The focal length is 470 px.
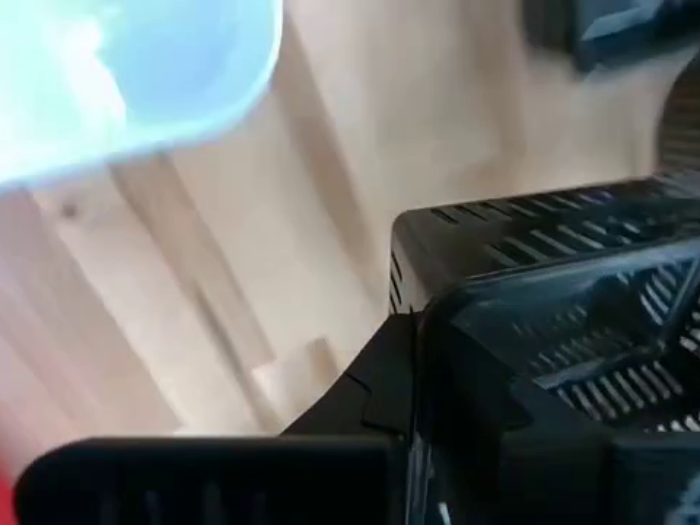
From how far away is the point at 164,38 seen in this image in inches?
7.35

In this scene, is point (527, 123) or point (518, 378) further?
point (527, 123)

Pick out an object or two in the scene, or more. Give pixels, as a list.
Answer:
- black basket (617, 305)

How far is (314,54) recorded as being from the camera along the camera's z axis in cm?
21.8

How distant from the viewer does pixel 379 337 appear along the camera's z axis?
9.3 centimetres

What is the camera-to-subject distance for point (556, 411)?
6.4 cm

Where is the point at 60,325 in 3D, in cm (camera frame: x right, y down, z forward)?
(-13.3, 2.9, 22.7)

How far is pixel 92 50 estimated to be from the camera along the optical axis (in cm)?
18.3

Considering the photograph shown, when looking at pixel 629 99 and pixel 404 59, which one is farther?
pixel 629 99

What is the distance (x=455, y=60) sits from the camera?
23.3 centimetres

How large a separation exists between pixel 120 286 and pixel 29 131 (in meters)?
0.075

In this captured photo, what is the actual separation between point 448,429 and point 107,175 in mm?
190

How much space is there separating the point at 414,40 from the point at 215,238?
13.4cm

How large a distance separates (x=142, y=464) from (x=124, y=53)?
18.9cm

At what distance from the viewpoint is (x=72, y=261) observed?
0.220 meters

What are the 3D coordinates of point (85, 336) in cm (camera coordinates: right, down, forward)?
(-12.4, 3.5, 23.1)

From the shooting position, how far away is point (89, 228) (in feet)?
0.713

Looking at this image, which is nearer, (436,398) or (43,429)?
(436,398)
